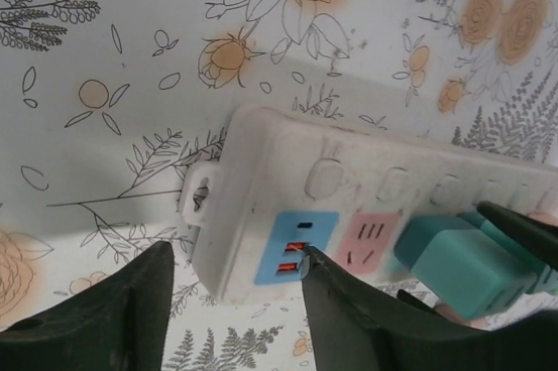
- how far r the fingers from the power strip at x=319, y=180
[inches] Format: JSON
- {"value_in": 1.6}
